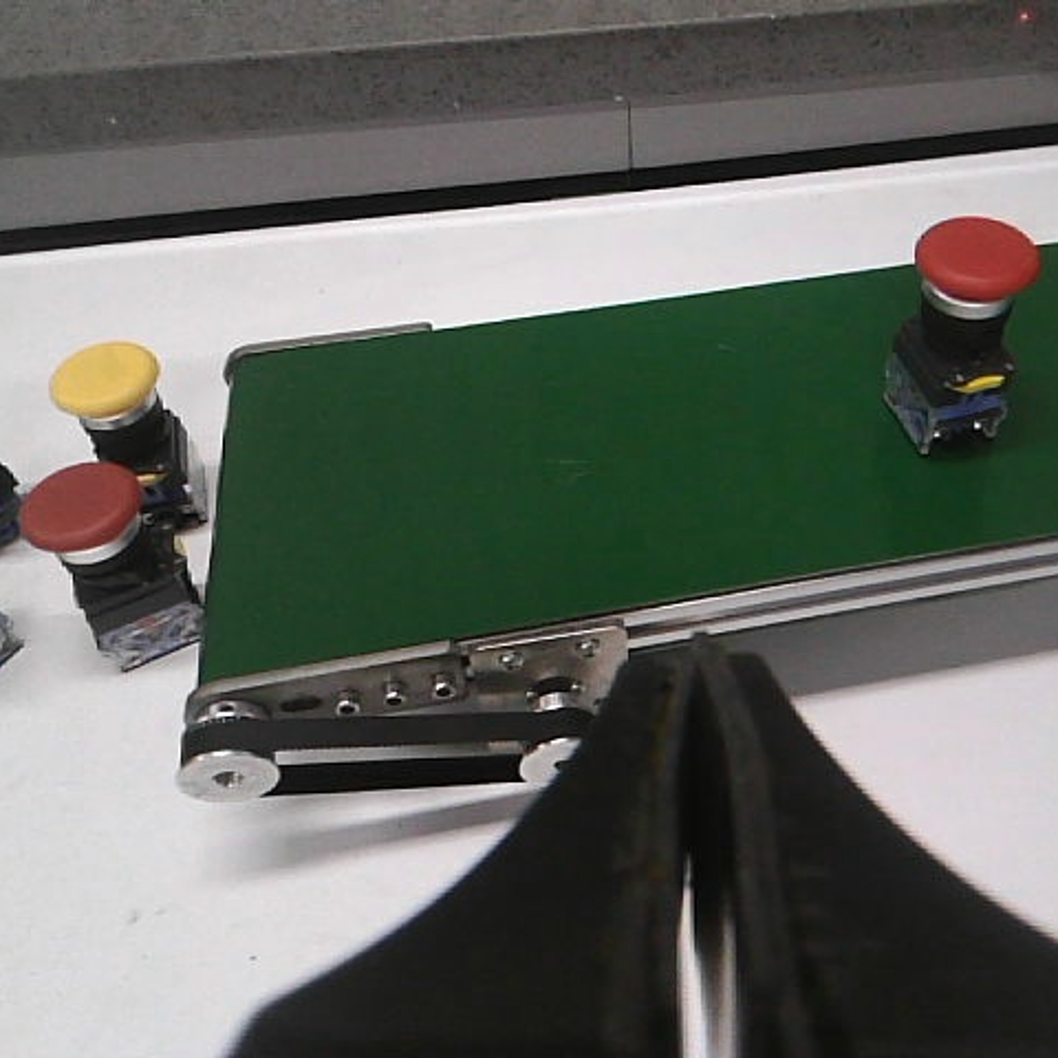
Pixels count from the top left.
With y measured upward from the image's bottom edge, is the y of the red button @ [975, 258] less than the y of the green conveyor belt @ [510, 474]? no
Which direction word would guide someone correctly about where the green conveyor belt @ [510, 474] is relative to the red button @ [975, 258], right or left? left
Suppose the picture is drawn on a screen starting at its top row. Which shows up first, the green conveyor belt @ [510, 474] or the red button @ [975, 258]? the red button
If the red button @ [975, 258] were shoved to the right across the picture, would it head toward the edge or the middle? the edge
